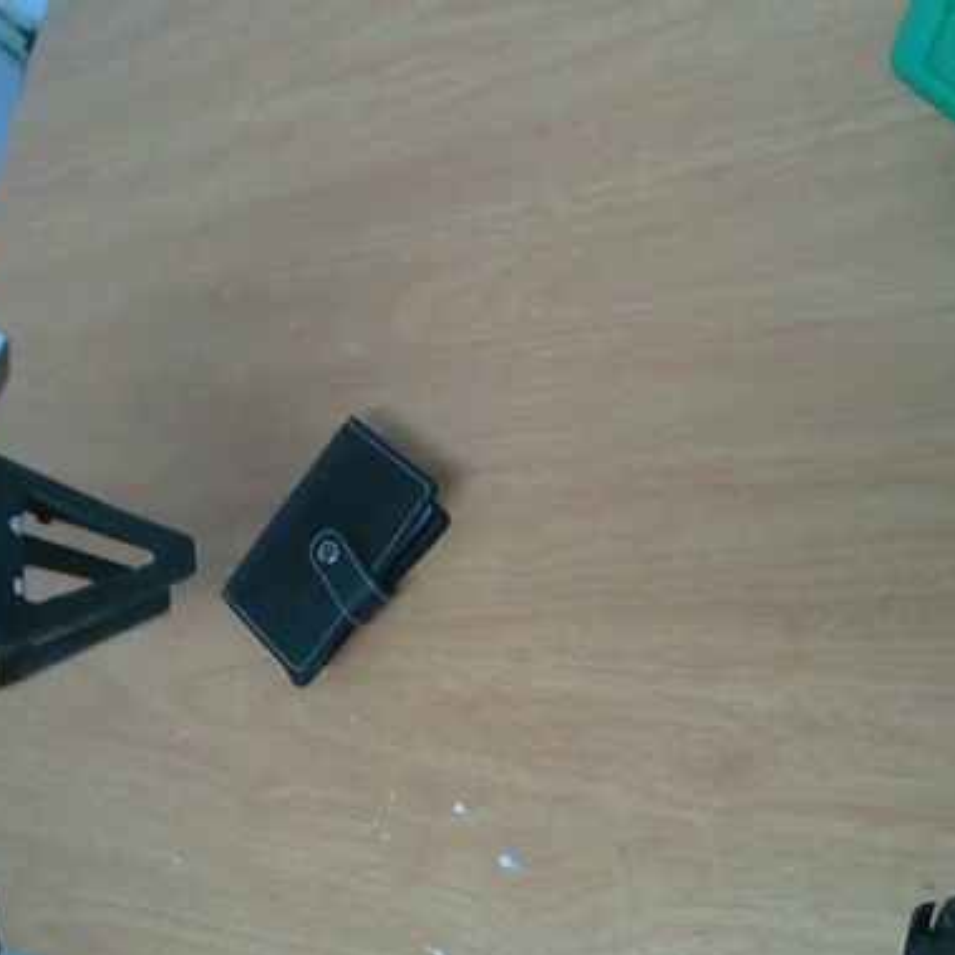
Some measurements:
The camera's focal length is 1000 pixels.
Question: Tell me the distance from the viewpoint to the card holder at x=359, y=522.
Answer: It's about 0.429 metres away.

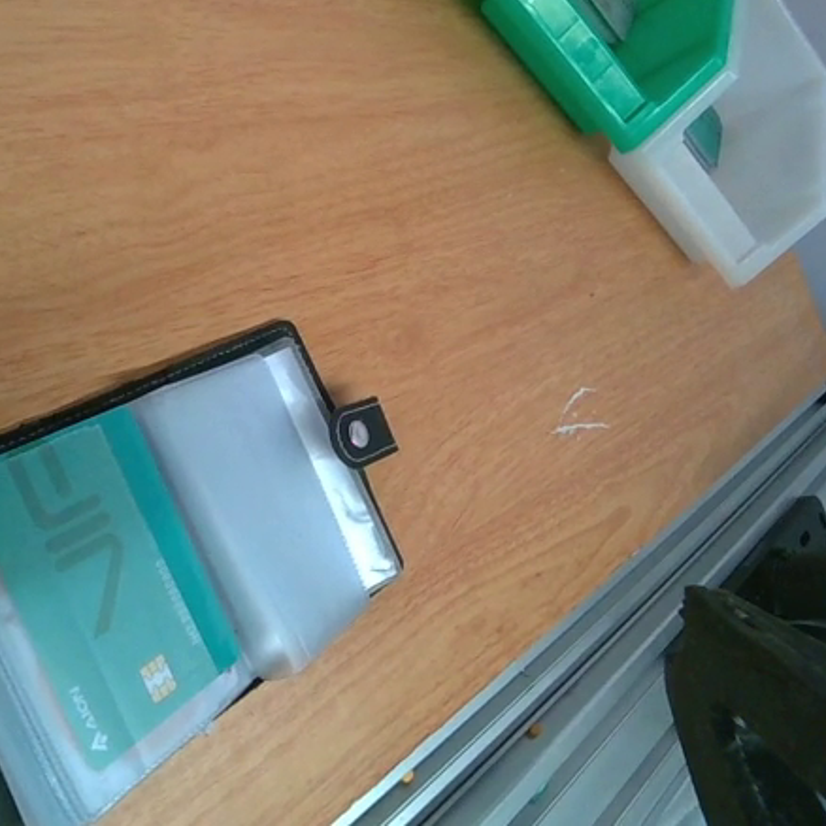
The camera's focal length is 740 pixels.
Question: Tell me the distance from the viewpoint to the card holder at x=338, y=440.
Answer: It's about 0.241 metres away.

